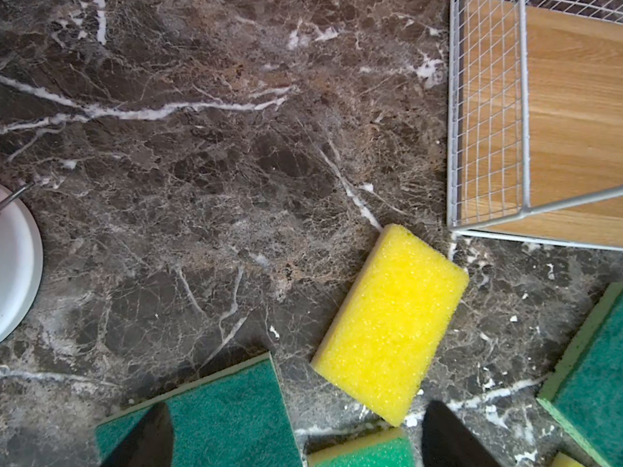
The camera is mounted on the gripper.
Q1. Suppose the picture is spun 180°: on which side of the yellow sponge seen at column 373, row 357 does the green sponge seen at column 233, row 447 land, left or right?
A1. right

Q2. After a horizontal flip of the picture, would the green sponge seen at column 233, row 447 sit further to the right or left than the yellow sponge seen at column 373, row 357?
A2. right

